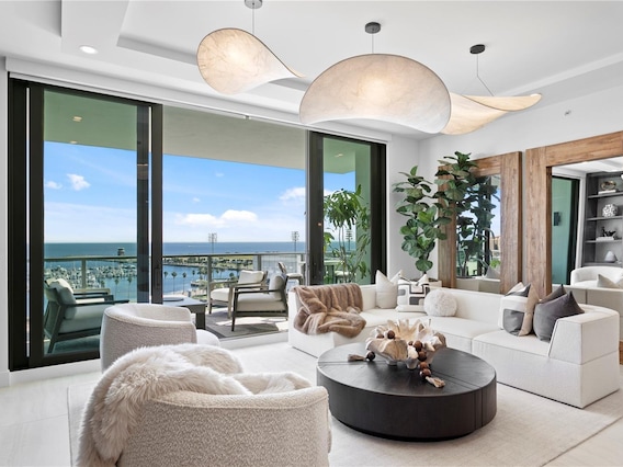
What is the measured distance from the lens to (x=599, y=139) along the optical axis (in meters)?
4.28

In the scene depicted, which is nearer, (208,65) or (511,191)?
(208,65)

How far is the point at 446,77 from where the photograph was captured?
14.0 feet

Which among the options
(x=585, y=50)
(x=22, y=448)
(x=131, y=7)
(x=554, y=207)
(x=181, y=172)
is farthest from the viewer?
(x=181, y=172)

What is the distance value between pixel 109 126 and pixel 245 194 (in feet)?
13.3

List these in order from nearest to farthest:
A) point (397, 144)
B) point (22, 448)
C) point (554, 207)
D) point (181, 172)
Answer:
point (22, 448) < point (554, 207) < point (397, 144) < point (181, 172)

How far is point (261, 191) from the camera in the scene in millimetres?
8244

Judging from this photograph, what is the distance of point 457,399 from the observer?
245 centimetres

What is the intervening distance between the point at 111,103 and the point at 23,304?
202 cm

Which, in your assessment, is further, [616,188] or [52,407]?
[616,188]

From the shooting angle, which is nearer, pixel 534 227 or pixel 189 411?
pixel 189 411

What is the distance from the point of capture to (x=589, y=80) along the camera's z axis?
4058mm

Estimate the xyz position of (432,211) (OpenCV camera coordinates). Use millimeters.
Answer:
(1599, -296, 5554)

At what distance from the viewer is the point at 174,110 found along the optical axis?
5.55m

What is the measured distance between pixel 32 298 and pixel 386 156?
15.0 ft

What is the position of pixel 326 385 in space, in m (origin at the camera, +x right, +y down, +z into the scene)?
(0.10, 1.00, 2.80)

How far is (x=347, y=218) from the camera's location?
19.1 ft

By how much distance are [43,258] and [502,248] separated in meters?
4.93

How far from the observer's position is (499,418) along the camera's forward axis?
280 centimetres

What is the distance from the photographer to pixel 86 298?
4.07 meters

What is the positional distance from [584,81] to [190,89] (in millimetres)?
3895

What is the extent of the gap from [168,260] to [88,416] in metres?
4.34

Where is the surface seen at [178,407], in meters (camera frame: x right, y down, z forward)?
(-0.38, 0.50, 1.22)
